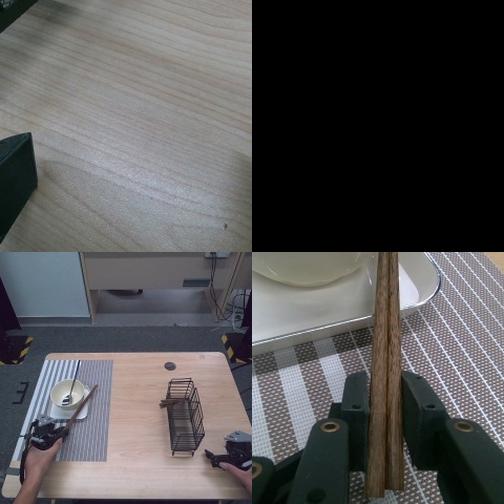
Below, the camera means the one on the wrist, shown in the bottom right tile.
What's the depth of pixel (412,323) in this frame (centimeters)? The depth is 15.1 centimeters.
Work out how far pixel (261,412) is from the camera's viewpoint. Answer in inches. Maybe 4.2 inches.
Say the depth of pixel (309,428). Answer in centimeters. Depth: 10.9 centimeters.
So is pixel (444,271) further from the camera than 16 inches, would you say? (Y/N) N
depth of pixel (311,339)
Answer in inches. Maybe 5.0 inches.
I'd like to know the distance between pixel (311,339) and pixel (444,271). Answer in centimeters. 12.2 centimeters
